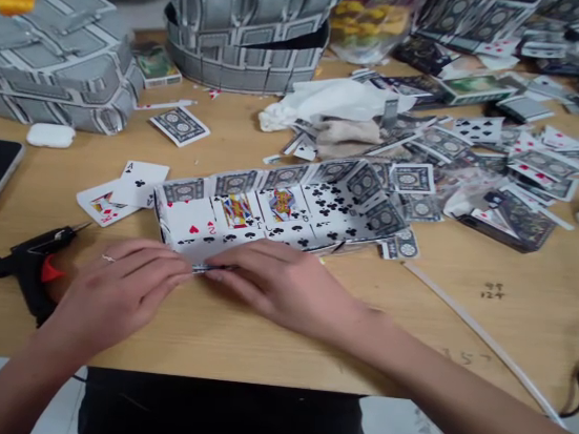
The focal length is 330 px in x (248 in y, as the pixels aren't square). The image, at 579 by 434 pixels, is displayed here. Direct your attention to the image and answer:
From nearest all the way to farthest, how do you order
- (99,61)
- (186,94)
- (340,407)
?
(99,61)
(340,407)
(186,94)

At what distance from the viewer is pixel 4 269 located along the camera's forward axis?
0.281m

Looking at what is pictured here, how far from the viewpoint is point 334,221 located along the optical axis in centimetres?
43.4

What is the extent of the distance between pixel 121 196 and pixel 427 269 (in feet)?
1.266

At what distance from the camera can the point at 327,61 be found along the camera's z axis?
60.4 cm

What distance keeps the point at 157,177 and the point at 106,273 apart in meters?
0.214

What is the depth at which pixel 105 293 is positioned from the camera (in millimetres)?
218

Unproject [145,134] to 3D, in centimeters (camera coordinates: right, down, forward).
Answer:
(-20.3, -15.7, 44.2)

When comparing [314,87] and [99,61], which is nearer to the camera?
[99,61]

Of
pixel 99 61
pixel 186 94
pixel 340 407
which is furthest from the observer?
pixel 186 94

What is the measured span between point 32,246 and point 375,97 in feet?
1.657

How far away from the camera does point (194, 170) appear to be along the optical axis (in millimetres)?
433

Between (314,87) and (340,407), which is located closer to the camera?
(340,407)

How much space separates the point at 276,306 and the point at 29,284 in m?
0.252

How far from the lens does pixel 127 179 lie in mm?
393

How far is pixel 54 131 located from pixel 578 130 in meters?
0.775

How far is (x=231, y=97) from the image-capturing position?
51.6 centimetres

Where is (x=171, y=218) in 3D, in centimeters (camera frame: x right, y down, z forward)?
(-14.6, 0.2, 38.5)

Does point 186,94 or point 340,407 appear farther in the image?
point 186,94

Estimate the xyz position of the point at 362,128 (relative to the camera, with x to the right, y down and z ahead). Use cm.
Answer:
(8.1, -14.2, 45.6)

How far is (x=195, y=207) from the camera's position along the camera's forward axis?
0.398 m

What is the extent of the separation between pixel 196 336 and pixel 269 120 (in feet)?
1.253

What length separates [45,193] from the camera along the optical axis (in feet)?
1.176
